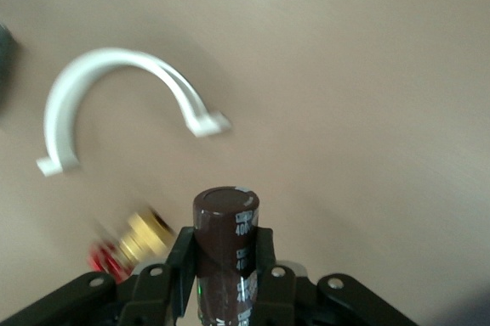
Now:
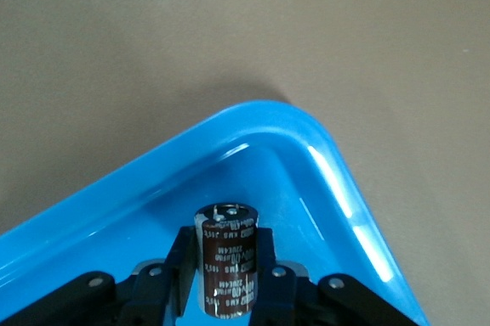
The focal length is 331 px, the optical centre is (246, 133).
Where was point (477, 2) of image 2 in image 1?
out of view
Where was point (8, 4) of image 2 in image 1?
[363, 259]
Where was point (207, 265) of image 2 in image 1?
moved
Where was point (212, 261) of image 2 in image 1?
moved
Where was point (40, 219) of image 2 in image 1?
out of view
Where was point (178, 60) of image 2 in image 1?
[465, 275]
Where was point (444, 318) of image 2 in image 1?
out of view
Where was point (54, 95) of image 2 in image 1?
[393, 299]
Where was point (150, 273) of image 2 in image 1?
on the gripper
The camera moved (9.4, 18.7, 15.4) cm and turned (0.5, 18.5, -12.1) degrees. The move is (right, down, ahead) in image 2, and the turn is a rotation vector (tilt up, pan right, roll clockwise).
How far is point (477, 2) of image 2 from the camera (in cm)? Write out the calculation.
In image 1: out of view, so can't triangulate
Depth by eye ≈ 16.8 cm
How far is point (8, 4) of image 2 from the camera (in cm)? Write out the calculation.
In image 1: (363, 259)
Lens distortion: small
Corrected for the turn = (363, 259) rotated by (-0.5, -18.5, 12.1) degrees = (225, 266)
Parallax in y = 266 - 4 = 262 px
Pixels from centre = 266 - 133 = 133 px
Depth = (focal length × move down - pixels from centre × move ahead) / parallax = (331 × 18.7 - 133 × 15.4) / 262 = (6189.7 - 2048.2) / 262 = 4141.5 / 262 = 15.8 cm
